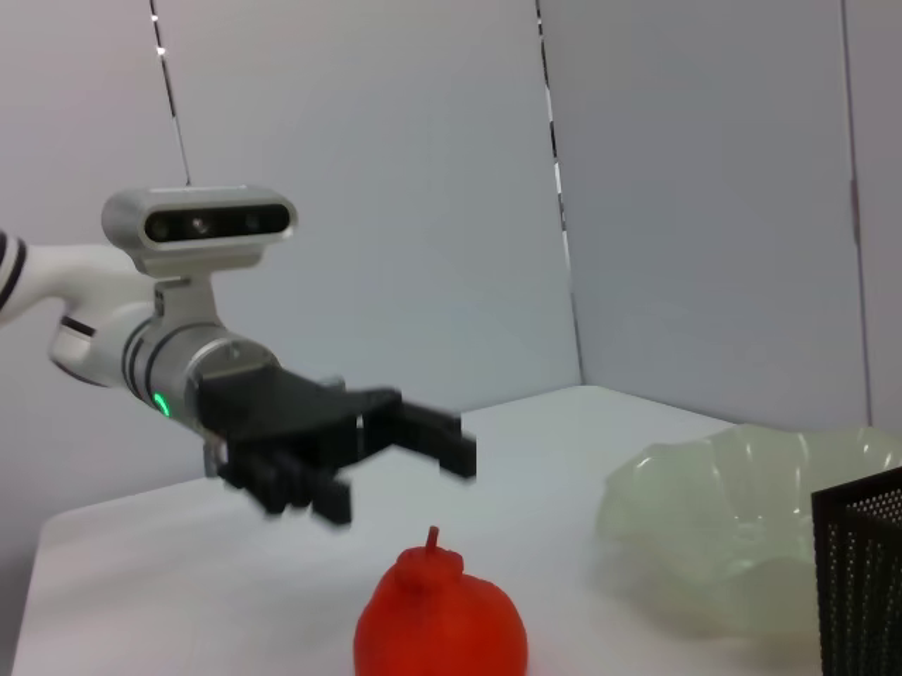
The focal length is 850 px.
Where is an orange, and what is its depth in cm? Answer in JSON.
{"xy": [440, 620], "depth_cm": 38.8}
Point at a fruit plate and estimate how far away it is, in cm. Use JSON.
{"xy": [719, 514], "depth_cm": 55.7}
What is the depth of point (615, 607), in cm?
48.6
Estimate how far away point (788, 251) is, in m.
0.698
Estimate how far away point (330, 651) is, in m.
0.483
